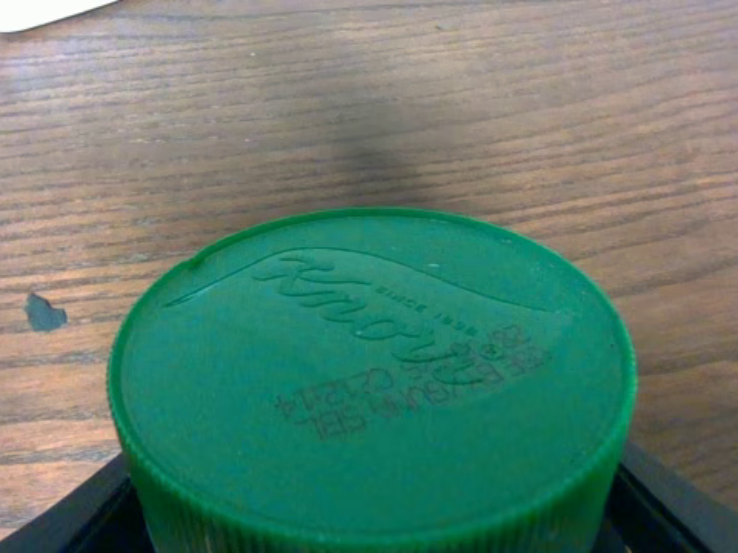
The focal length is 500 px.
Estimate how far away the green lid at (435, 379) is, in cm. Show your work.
Real span ≈ 6.5 cm
Endpoints: (108, 381), (635, 379)
Apparent span = sqrt((635 - 108)^2 + (381 - 379)^2) = 527 px
Distance from the camera = focal length * real span / apparent span = 500 * 6.5 / 527 = 6.2 cm
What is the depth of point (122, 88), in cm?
20.0
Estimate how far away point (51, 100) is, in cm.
19.5
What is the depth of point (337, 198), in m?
0.189
